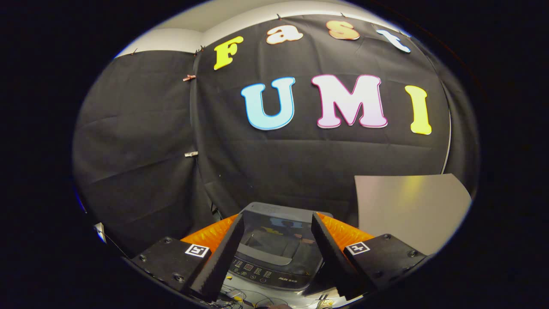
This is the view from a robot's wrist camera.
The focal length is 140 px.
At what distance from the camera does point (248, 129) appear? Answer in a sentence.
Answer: The z-distance from the camera to point (248, 129) is 80.3 cm.
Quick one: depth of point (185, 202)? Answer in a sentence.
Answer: Point (185, 202) lies at roughly 90.5 cm from the camera.
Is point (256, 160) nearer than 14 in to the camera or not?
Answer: no
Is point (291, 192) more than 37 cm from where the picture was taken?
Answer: yes
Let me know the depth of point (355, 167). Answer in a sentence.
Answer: The z-distance from the camera to point (355, 167) is 62.8 cm.
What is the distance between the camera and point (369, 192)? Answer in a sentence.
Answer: The distance between the lens and point (369, 192) is 24.9 cm.
